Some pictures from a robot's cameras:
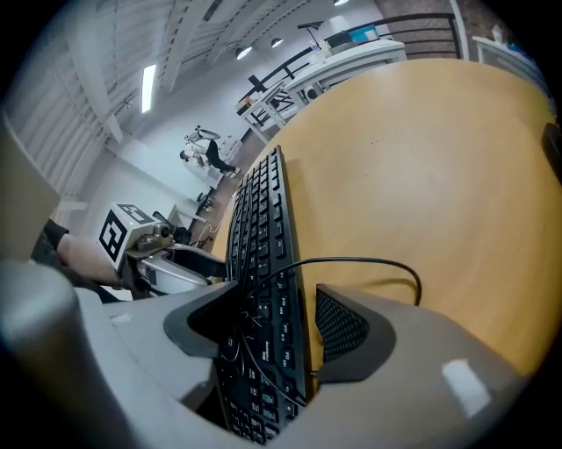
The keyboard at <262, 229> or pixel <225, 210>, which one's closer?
the keyboard at <262, 229>
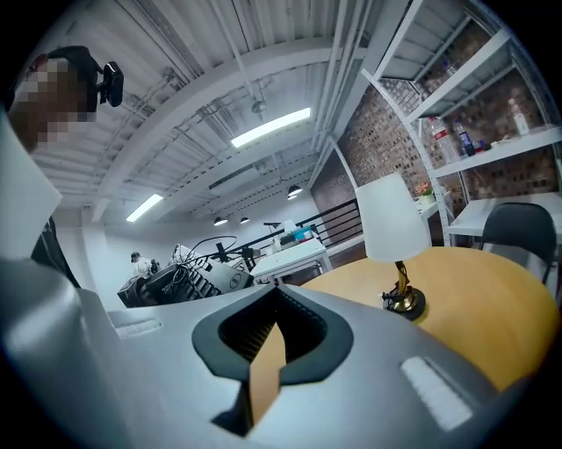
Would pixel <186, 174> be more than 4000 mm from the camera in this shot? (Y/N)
N
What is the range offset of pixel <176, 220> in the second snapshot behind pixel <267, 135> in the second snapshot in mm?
1773 mm
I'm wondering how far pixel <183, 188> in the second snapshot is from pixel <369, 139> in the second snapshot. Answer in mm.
4312 mm
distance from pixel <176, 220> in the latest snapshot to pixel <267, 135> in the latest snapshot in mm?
4477 mm
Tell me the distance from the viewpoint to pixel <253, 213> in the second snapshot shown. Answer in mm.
5542 mm
